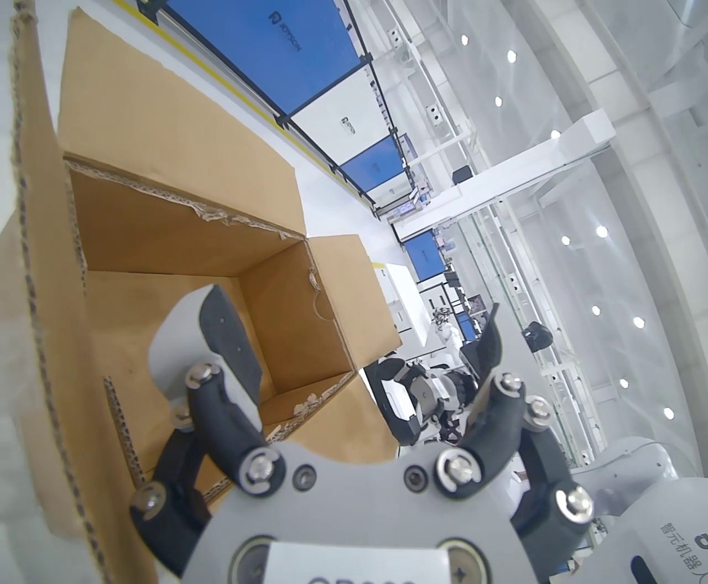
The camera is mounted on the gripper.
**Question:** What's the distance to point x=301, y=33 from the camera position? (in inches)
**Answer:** Around 78 inches.

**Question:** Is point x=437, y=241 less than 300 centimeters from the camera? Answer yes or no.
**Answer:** No.

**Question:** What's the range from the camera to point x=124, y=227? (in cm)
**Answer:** Around 23 centimeters.

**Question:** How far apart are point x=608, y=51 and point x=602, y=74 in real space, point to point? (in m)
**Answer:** Around 0.37 meters.

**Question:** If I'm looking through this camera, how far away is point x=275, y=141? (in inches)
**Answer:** Around 100 inches.

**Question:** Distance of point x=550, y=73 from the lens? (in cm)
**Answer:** Around 410 centimeters.

